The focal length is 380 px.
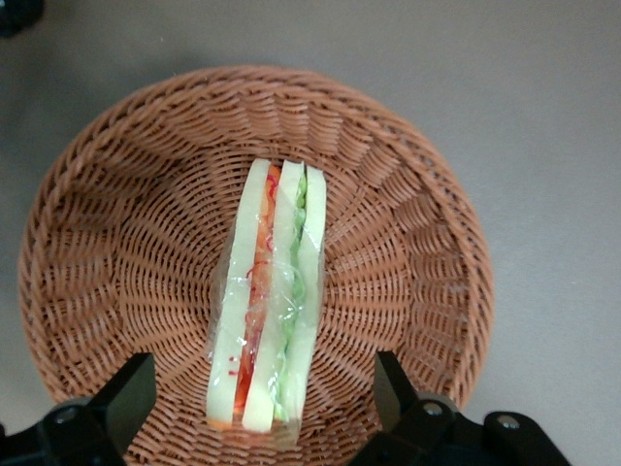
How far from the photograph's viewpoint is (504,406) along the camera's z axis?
302 millimetres

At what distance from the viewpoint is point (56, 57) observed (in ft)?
0.851

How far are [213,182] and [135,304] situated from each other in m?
0.111

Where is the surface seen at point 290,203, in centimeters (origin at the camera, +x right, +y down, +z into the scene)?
(-1.3, -2.0, 22.2)

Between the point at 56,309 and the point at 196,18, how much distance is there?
0.216 metres

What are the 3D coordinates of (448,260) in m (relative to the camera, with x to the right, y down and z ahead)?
(0.084, 0.014, 0.234)

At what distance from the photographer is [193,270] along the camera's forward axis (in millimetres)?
279

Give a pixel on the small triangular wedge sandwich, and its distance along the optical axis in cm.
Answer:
(267, 301), 19.4 cm

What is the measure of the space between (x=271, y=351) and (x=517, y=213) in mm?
204

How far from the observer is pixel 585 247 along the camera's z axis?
277 millimetres

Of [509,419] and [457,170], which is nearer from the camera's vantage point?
[509,419]

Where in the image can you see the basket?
(408, 244)

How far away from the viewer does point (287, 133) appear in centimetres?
24.7

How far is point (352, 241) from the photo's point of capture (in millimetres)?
264

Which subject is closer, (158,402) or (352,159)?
(352,159)

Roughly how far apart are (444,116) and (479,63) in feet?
0.135

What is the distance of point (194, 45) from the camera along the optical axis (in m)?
0.256

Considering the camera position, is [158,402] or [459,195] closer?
[459,195]

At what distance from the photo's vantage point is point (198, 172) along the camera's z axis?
0.265 metres
